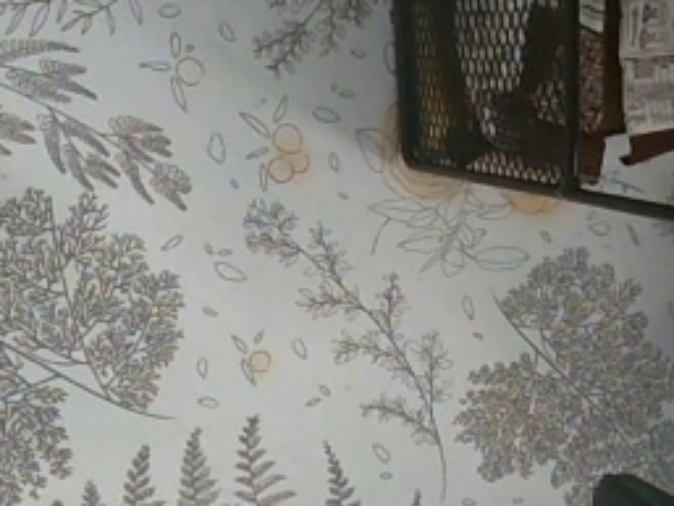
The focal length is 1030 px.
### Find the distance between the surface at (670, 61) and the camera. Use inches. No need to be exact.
13

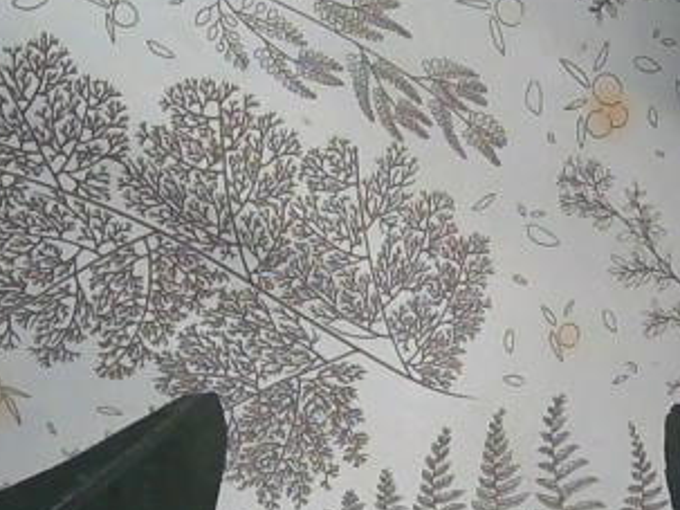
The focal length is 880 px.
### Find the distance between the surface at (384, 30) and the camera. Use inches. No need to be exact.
9

